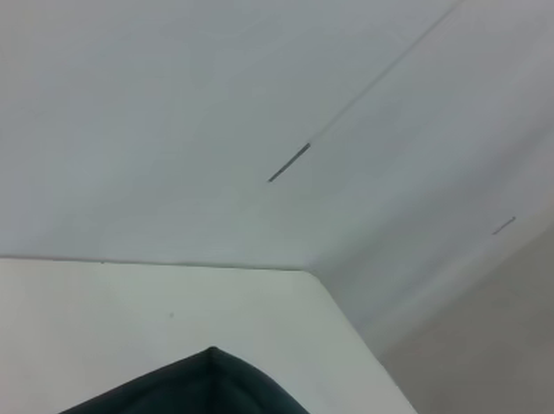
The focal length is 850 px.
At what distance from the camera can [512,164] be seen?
994mm

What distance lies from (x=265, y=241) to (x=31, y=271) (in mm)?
267

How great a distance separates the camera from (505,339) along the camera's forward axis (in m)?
1.521

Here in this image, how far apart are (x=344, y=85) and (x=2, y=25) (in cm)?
27.7

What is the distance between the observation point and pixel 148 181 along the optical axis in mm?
531

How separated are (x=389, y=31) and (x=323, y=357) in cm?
34.3

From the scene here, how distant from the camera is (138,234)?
23.16 inches

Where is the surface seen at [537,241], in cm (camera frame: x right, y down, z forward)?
(45.0, 6.1, 150.8)

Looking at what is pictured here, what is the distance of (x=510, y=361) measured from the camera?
4.971 ft

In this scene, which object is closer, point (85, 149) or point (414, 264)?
point (85, 149)

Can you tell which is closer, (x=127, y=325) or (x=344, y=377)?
(x=127, y=325)

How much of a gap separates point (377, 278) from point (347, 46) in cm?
59.4

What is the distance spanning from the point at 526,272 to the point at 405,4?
3.502 ft

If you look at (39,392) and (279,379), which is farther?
(279,379)

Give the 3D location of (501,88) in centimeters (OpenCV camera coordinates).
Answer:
(19.3, -10.2, 75.9)

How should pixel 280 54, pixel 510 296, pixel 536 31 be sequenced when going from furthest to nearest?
pixel 510 296, pixel 536 31, pixel 280 54

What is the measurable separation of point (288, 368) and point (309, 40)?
0.313 metres

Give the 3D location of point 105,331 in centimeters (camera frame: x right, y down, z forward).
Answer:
(-11.1, 8.1, 54.0)

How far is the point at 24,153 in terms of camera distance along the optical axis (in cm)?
43.1

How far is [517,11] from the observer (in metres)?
0.641

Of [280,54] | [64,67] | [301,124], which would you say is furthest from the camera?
[301,124]

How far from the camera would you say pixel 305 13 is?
0.478 m

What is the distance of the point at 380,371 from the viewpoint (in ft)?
2.831
